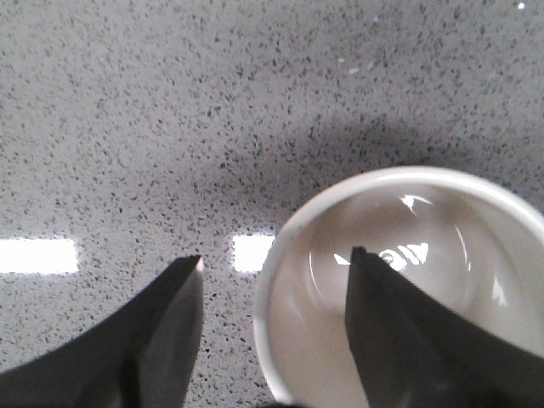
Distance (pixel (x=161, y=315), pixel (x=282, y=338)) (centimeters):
8.1
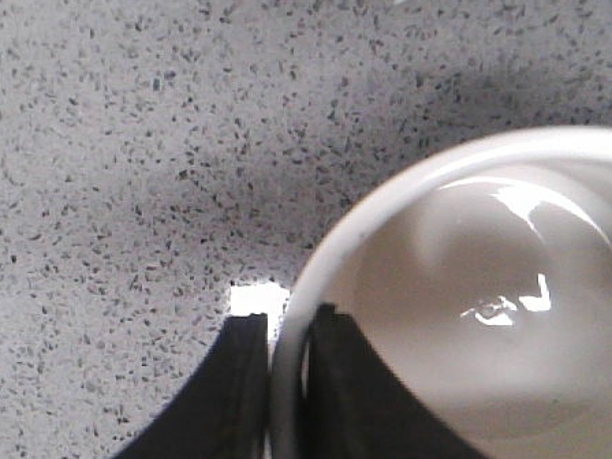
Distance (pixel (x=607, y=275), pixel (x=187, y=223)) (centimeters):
11.7
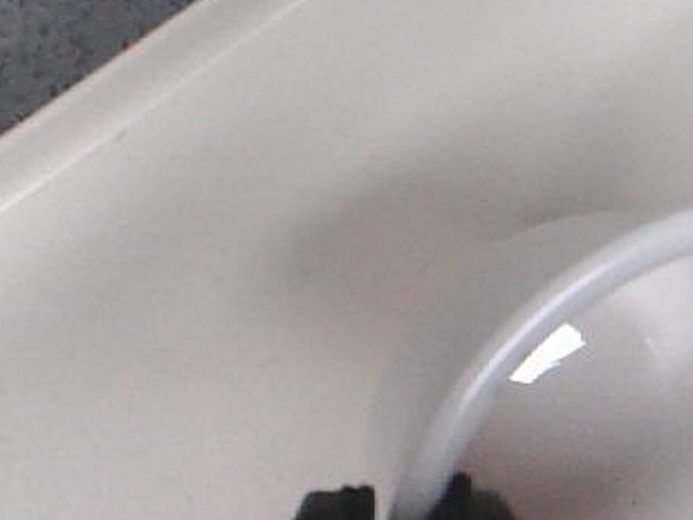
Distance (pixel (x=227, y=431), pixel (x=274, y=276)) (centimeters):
3.5
